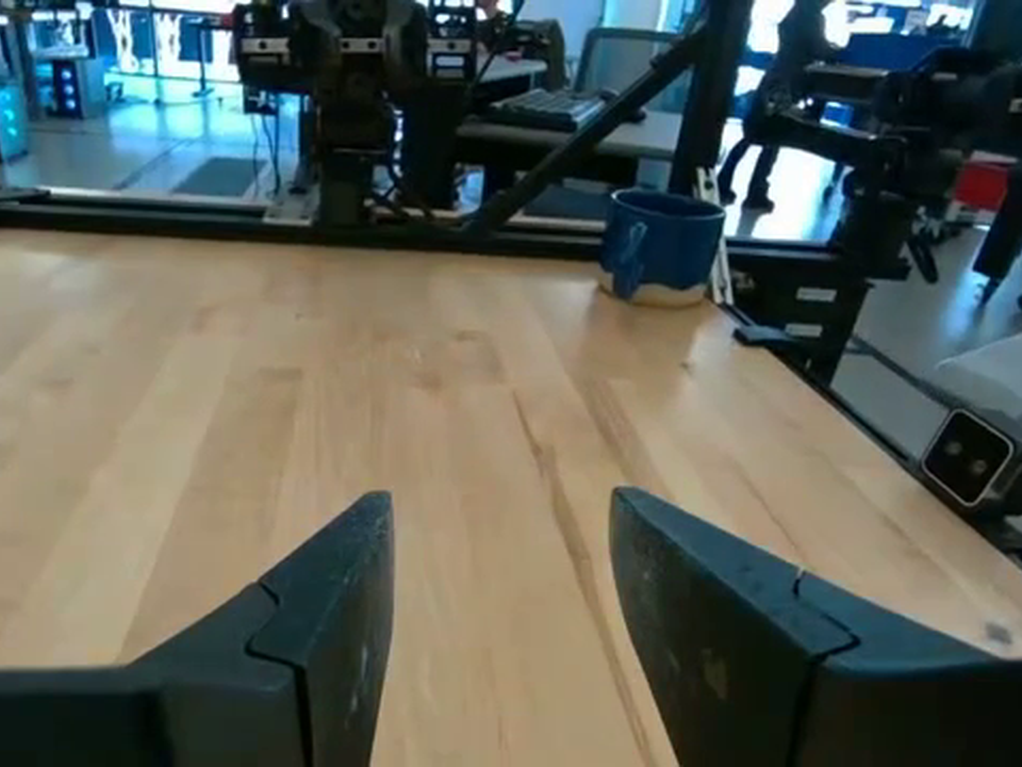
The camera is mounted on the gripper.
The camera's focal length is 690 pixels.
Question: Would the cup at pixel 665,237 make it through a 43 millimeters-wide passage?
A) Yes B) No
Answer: B

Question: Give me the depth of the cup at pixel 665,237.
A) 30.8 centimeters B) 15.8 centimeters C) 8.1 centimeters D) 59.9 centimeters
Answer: D

